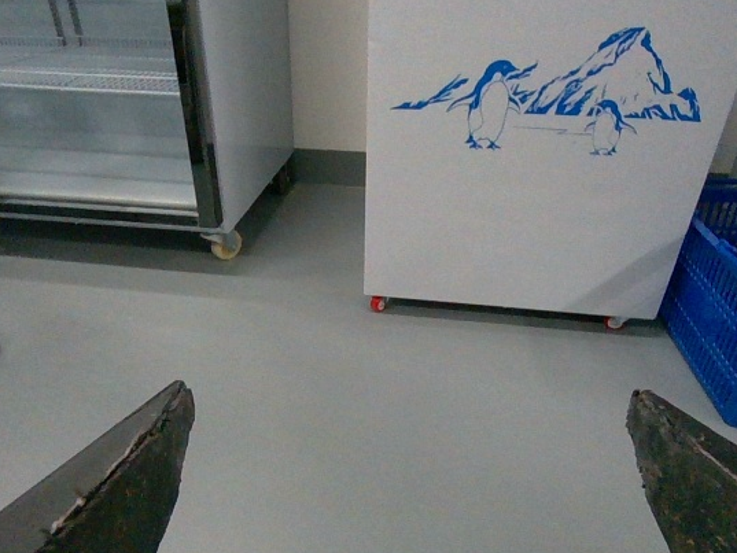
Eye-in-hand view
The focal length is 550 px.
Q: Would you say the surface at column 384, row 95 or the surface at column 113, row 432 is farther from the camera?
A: the surface at column 384, row 95
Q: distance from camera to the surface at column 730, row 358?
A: ~77.1 cm
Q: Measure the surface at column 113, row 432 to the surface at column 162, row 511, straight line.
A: ~1.6 cm
